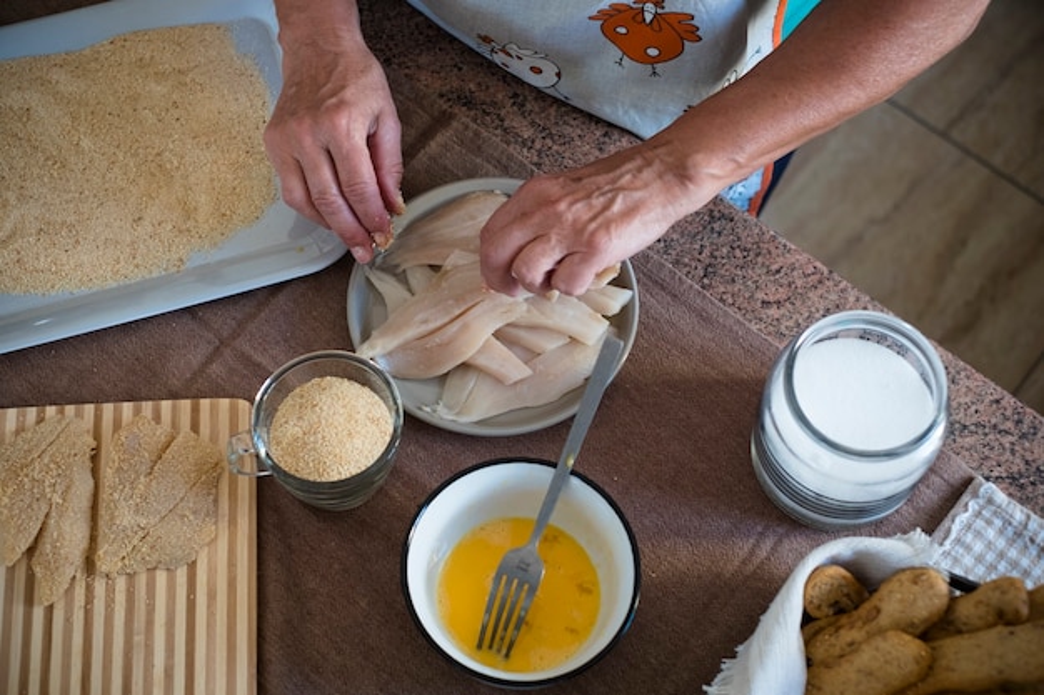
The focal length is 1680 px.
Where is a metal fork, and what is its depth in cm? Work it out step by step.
Pixel: (526, 555)
Endpoints: (492, 649), (616, 339)
Size in pixels = sqrt((616 - 492)**2 + (649 - 339)**2) = 334 px
True size ~ 18.6 cm
Distance from the camera = focal length * true size / size in pixels = 1680 * 18.6 / 334 = 93.6 cm
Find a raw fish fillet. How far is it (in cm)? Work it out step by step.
Pixel: (529, 389)
Endpoints: (442, 417), (597, 352)
Size in pixels = sqrt((597 - 442)**2 + (417 - 352)**2) = 168 px
True size ~ 10.1 cm
Distance from the camera = focal length * true size / size in pixels = 1680 * 10.1 / 168 = 101.0 cm
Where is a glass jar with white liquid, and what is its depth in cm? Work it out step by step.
Pixel: (849, 420)
Endpoints: (799, 520), (901, 320)
Size in pixels = sqrt((901 - 799)**2 + (520 - 320)**2) = 225 px
True size ~ 12.5 cm
Distance from the camera = focal length * true size / size in pixels = 1680 * 12.5 / 225 = 93.3 cm
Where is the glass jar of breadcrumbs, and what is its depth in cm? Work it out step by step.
Pixel: (322, 429)
Endpoints: (232, 469), (399, 397)
Size in pixels = sqrt((399 - 232)**2 + (469 - 397)**2) = 182 px
True size ~ 10.5 cm
Distance from the camera = focal length * true size / size in pixels = 1680 * 10.5 / 182 = 96.9 cm
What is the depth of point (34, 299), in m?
1.051
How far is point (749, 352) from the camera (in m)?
1.035
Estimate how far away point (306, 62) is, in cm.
103.6
